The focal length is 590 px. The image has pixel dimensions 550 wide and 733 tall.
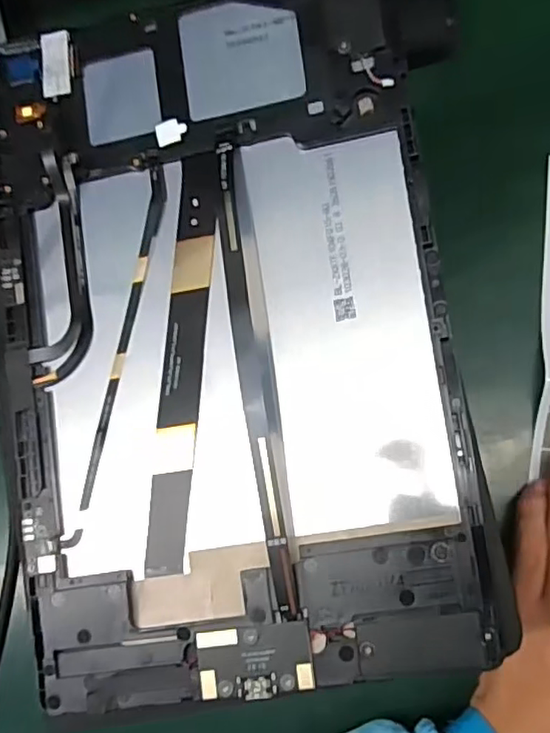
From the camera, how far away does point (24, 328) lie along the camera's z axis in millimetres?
218

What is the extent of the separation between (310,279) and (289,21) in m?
0.093

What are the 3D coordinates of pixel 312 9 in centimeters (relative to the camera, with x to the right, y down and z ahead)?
(1.5, -11.6, 22.2)

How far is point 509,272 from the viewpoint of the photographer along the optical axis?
1.110 feet

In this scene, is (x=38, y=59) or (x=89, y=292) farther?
(x=38, y=59)

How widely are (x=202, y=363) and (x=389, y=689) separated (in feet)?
0.767

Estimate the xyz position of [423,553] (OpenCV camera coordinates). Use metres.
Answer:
(0.045, 0.057, 0.166)

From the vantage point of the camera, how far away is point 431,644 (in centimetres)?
15.9

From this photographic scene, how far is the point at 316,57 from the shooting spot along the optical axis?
21.8cm

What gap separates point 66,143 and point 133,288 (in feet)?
0.190

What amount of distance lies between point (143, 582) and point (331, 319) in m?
0.105

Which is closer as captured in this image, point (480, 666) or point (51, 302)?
point (480, 666)

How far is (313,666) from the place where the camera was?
16.6 cm

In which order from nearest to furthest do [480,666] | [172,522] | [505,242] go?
1. [480,666]
2. [172,522]
3. [505,242]

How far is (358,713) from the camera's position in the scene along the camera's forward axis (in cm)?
30.4

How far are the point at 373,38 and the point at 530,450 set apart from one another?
0.691 feet

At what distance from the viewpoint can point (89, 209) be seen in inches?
8.89

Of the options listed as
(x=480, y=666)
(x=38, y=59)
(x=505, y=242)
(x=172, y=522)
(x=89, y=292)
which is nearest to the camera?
(x=480, y=666)

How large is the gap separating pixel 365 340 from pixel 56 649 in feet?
0.465

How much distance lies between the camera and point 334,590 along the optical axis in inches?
6.67

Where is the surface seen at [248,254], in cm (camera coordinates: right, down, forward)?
(-0.6, -3.2, 19.5)

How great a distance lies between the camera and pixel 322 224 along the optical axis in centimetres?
20.4

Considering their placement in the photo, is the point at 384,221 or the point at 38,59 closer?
the point at 384,221
